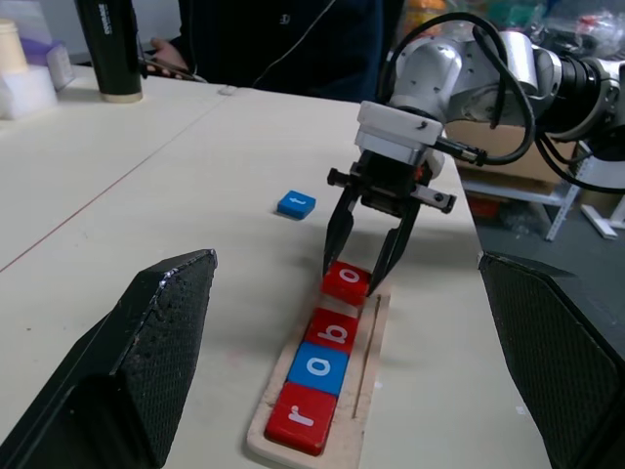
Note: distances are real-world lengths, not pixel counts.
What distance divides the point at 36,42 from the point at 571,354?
86.4cm

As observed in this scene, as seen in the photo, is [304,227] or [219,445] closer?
[219,445]

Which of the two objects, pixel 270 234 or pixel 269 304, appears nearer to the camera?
pixel 269 304

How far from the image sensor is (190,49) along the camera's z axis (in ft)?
3.171

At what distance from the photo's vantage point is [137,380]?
6.1 cm

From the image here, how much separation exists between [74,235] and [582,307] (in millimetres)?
377

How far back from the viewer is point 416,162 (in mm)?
263

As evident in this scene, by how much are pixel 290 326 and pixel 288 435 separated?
0.083 m

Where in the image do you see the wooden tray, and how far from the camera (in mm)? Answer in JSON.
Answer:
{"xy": [365, 392], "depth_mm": 232}

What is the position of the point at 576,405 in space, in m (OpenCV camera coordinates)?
(0.044, 0.029, 0.065)

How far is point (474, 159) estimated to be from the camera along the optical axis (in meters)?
0.253

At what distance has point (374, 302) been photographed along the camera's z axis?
0.979 ft

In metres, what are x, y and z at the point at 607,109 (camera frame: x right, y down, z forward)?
(0.236, -0.101, 0.311)

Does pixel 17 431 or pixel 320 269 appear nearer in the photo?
pixel 17 431

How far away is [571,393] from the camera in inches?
2.59

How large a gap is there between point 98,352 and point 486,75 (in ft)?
1.001

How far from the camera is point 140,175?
441 mm

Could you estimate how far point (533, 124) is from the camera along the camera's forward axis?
0.838ft
